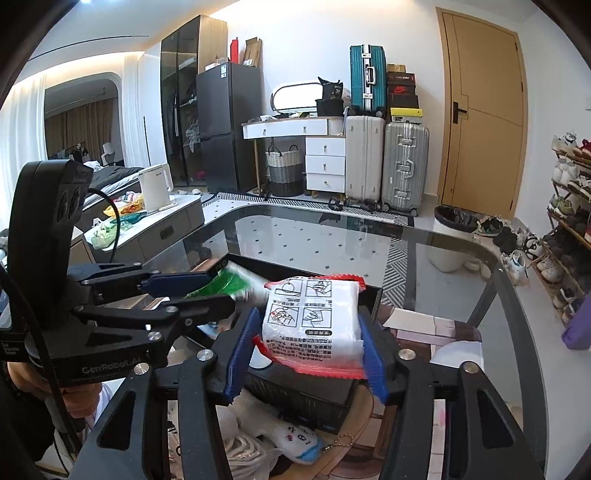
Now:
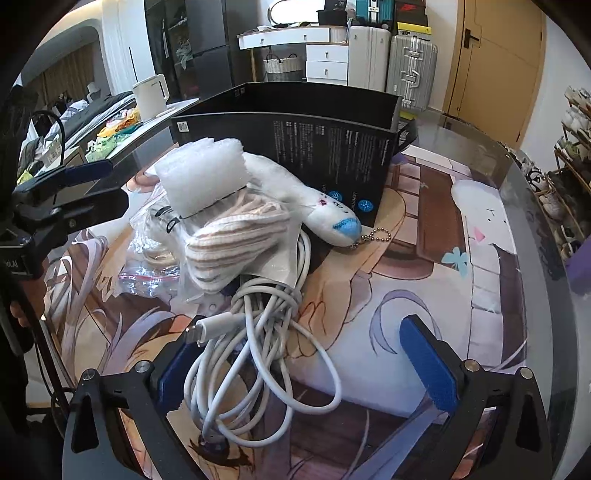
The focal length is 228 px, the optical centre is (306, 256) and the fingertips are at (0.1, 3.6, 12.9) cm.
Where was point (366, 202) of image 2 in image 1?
[329, 427]
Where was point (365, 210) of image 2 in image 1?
[329, 429]
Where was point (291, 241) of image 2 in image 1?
[264, 470]
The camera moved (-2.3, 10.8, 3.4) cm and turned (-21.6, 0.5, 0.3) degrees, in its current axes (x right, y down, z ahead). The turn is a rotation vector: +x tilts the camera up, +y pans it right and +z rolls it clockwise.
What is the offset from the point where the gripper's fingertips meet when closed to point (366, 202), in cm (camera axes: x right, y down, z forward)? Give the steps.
In image 1: (329, 427)
Lens distortion: too large to triangulate
Depth ~ 14.8 cm
Right of the camera = (x - centre x) * depth / focal length = (366 - 306) * 14.8 / 228 = 3.9 cm
Down from the camera = (y - centre y) * depth / focal length = (202 - 256) * 14.8 / 228 = -3.5 cm
Offset = (right, down, depth) - fingertips = (3.9, -3.5, 14.8) - (0.1, 3.6, 12.9) = (3.8, -7.1, 1.9) cm
Between the fingers? no
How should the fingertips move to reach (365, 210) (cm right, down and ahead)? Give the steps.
In image 1: (329, 429)
Lens distortion: too large to triangulate
Depth ~ 15.2 cm
Right of the camera = (x - centre x) * depth / focal length = (365 - 306) * 15.2 / 228 = 3.9 cm
Down from the camera = (y - centre y) * depth / focal length = (210 - 256) * 15.2 / 228 = -3.1 cm
Offset = (right, down, depth) - fingertips = (3.9, -3.1, 15.2) - (0.1, 3.6, 12.9) = (3.8, -6.7, 2.3) cm
Between the fingers? no
